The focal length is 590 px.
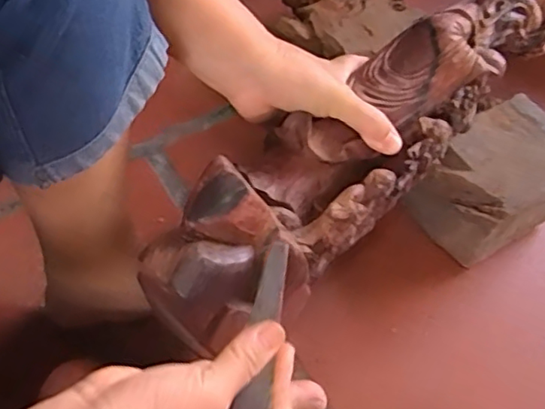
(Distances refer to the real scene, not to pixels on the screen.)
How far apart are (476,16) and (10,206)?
1.514 feet

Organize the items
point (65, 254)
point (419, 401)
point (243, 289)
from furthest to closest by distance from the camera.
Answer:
point (419, 401) > point (65, 254) > point (243, 289)

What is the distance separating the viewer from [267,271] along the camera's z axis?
0.35m

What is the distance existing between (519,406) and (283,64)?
13.71 inches

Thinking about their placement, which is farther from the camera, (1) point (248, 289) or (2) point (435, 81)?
(2) point (435, 81)

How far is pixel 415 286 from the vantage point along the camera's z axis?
1.800 ft

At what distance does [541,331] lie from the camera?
529mm

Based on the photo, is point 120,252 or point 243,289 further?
point 120,252

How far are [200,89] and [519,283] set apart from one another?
1.242 ft

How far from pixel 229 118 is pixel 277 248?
1.084ft

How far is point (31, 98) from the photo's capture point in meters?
0.27

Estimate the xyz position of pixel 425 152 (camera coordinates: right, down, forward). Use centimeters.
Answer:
(11.1, -3.8, 42.7)

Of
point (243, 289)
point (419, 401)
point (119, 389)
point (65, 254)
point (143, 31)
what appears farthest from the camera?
point (419, 401)

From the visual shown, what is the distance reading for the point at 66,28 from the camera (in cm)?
24.5

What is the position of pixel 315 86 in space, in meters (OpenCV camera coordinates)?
(0.028, -0.077, 0.385)

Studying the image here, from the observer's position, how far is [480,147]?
1.695ft

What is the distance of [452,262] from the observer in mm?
563

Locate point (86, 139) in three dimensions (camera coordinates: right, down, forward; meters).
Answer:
(-0.097, -0.034, 0.308)

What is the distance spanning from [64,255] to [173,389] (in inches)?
6.97

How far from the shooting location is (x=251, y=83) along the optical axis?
1.256 ft

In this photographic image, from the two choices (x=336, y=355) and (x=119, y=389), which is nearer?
(x=119, y=389)

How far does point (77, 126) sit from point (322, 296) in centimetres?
30.9

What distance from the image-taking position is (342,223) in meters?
0.39
